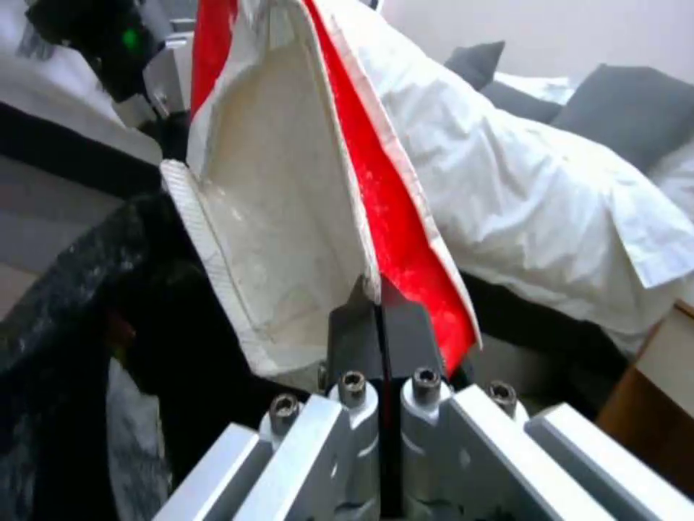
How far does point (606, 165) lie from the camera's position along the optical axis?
2.810ft

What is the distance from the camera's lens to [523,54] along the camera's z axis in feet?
5.78

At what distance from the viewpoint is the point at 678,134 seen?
3.242ft

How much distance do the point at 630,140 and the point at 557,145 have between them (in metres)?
0.29

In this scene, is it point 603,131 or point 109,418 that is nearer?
point 109,418

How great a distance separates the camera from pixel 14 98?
47.6 centimetres

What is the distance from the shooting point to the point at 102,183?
568 mm

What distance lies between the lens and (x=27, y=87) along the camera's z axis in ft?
1.52

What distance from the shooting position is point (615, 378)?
3.416 ft

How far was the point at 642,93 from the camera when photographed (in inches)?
40.94

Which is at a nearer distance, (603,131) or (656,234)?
(656,234)

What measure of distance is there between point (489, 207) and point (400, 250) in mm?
580

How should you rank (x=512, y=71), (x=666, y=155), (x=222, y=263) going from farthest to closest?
(x=512, y=71), (x=666, y=155), (x=222, y=263)

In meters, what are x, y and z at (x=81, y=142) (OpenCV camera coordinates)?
(-0.397, -0.128, 0.527)

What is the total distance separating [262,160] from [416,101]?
50.2cm

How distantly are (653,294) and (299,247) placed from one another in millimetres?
965

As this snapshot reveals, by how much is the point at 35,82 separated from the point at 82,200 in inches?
7.26

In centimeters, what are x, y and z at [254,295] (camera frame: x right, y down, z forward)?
(-3.9, 1.2, 15.2)

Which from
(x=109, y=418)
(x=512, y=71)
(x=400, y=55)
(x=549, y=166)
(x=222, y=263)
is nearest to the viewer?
(x=222, y=263)

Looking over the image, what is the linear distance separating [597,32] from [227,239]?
1.92m

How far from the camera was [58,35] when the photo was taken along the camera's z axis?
0.19 metres

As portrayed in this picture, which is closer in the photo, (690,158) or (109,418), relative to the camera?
(109,418)

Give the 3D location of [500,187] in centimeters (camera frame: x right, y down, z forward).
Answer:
(29.9, -10.2, 68.6)
